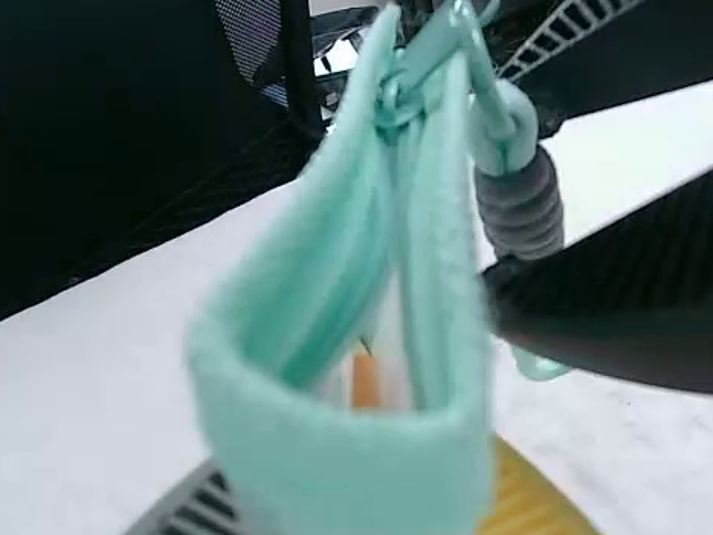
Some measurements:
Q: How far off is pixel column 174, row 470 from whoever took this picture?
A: 0.352 m
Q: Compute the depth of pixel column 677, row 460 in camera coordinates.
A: 0.266 m
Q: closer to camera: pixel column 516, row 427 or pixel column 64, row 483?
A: pixel column 516, row 427
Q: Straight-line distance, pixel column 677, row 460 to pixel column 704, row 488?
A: 0.015 m
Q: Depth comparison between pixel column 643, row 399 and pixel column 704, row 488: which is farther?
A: pixel column 643, row 399
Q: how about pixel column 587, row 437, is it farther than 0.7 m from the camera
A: no
